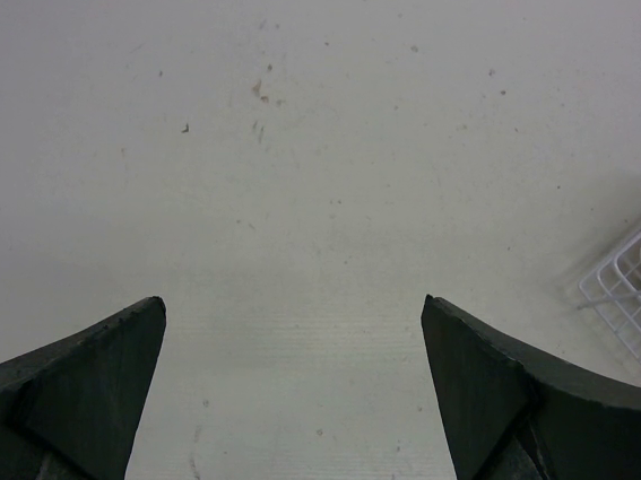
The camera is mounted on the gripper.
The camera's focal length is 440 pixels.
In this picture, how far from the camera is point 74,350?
0.095 meters
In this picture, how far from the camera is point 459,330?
0.114 meters
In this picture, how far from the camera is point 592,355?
0.404 meters
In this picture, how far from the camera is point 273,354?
0.358 meters
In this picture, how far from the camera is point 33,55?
0.412 meters
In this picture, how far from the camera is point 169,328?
0.351 meters
